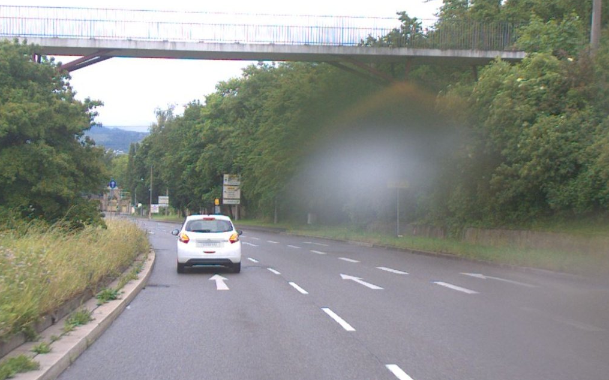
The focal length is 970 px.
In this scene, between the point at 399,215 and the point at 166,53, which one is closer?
the point at 166,53

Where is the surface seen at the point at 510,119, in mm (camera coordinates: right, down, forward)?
(6309, -2059, 29874)

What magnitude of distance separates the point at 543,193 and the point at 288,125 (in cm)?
4775

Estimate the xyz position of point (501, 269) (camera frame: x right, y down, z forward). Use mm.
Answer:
(5368, 2060, 26473)

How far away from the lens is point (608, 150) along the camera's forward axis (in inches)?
1003

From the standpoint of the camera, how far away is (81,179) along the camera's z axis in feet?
76.5

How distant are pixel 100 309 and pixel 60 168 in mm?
8779

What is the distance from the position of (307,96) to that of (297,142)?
11.7 feet

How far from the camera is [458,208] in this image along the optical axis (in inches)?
1570

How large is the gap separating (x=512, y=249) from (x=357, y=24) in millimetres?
16138

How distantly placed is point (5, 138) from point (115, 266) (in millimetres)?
3964

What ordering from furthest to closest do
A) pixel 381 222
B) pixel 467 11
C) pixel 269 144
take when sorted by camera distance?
1. pixel 269 144
2. pixel 467 11
3. pixel 381 222

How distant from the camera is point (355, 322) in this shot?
14.1 meters

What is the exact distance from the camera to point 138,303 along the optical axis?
16.4 metres

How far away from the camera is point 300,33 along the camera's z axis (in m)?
41.3

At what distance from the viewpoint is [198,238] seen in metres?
24.3

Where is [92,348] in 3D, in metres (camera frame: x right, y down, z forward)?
(-2.43, 1.73, 10.99)

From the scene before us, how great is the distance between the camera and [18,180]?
21.0m

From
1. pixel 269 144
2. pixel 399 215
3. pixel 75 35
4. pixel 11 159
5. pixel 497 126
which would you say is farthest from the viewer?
pixel 269 144

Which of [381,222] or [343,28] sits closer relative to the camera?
[343,28]

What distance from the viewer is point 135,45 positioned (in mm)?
39884

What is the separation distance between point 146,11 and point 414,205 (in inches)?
645

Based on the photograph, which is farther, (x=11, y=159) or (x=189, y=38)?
(x=189, y=38)
